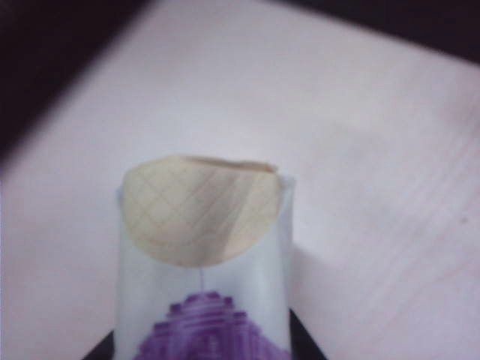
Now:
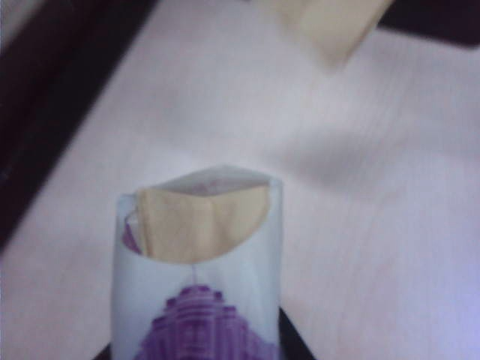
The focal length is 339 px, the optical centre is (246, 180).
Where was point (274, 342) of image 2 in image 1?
moved
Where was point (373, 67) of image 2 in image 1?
[445, 127]
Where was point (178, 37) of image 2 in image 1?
[169, 57]
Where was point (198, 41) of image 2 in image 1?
[191, 64]
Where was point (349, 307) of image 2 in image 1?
out of view
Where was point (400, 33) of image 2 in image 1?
out of view
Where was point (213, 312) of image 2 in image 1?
moved
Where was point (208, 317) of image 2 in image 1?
moved
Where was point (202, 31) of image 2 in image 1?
[201, 49]
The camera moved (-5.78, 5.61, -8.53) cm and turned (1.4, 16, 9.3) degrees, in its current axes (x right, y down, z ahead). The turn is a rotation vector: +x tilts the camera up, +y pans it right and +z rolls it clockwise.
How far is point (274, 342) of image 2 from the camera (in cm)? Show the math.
Match in image 1: it moved, so can't triangulate
Estimated depth ≈ 8.1 cm
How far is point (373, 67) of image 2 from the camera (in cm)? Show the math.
Match in image 1: (445, 127)
Lens distortion: small
With the camera's turn undone = (445, 127) rotated by (-1.4, -16, -9.3) degrees = (324, 120)
Shift in y = 120 - 67 = 53 px
Pixels from centre = 120 - 180 = -60 px
Depth = (focal length × move down - pixels from centre × move ahead) / shift = (339 × 5.61 - (-60) × (-8.53)) / 53 = (1901.79 - 511.8) / 53 = 1389.99 / 53 = 26.2 cm
